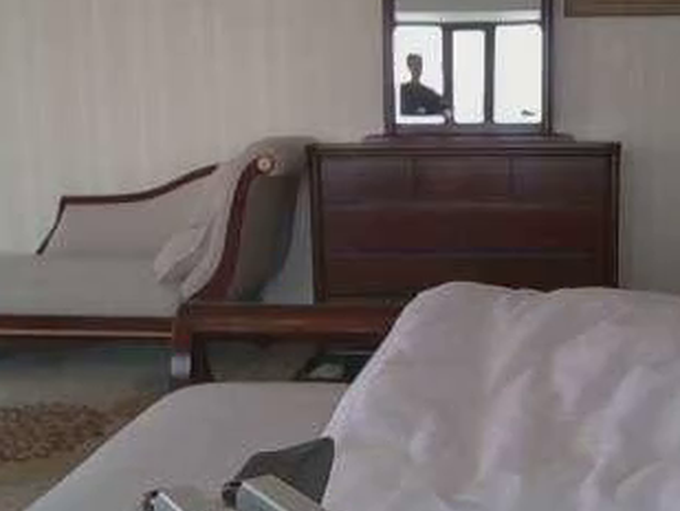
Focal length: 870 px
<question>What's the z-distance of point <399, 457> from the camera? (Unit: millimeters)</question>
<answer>853 millimeters.</answer>
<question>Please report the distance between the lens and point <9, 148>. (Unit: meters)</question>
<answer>It's 4.04 meters away.</answer>
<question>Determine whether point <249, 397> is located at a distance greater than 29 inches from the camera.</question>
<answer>yes</answer>
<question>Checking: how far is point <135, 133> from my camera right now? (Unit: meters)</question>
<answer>3.92 meters from the camera.</answer>
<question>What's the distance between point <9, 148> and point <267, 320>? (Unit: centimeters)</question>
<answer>Just about 261 centimeters.</answer>
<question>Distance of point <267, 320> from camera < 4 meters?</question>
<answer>yes</answer>
